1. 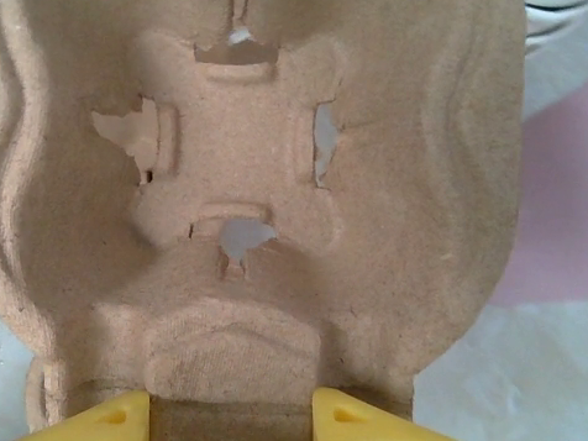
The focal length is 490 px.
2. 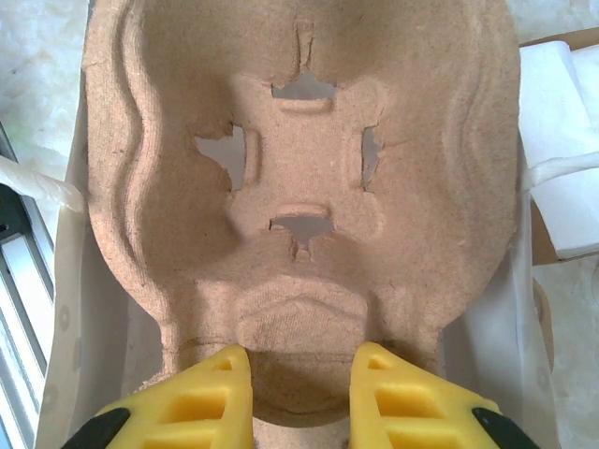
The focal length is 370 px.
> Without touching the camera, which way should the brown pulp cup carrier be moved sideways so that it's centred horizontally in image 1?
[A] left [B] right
B
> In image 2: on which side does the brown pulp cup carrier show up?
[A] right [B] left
A
